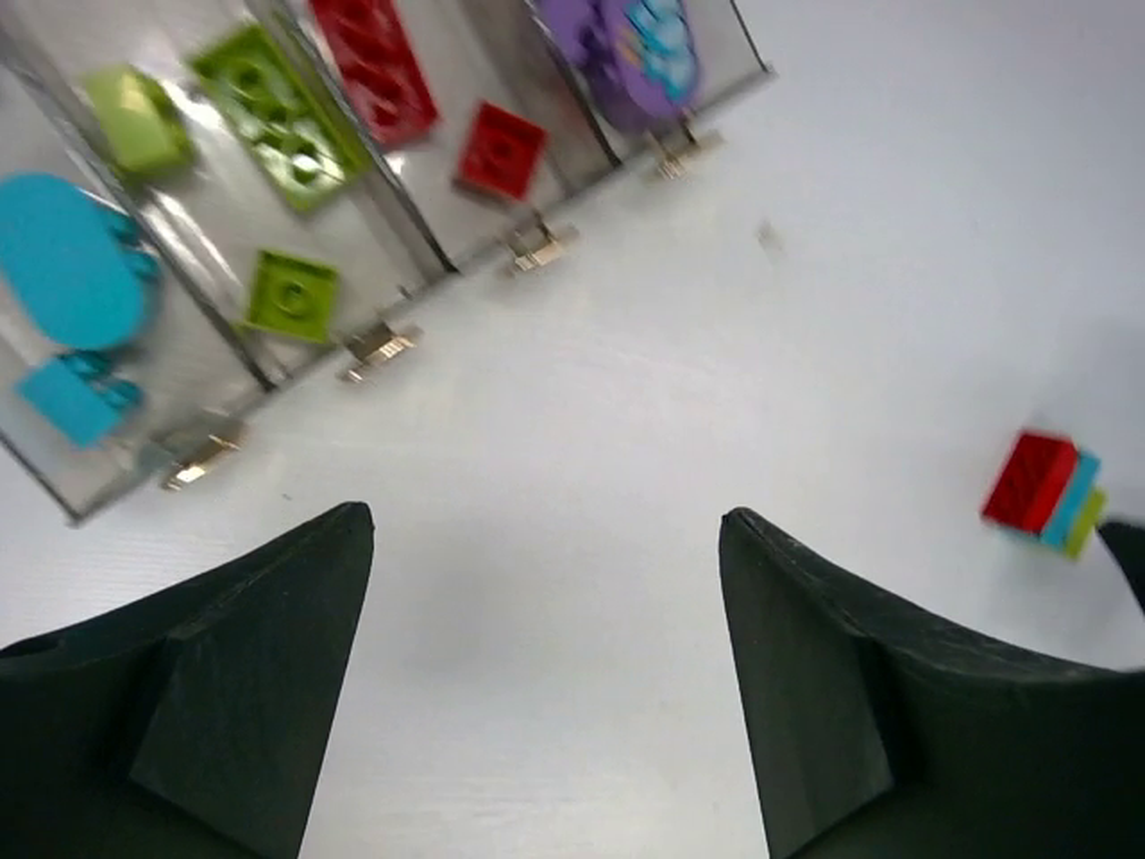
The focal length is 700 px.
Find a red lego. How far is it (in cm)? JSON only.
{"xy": [507, 144], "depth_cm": 29.3}
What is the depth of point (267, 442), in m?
0.308
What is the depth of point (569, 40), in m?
0.286
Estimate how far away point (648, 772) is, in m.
0.402
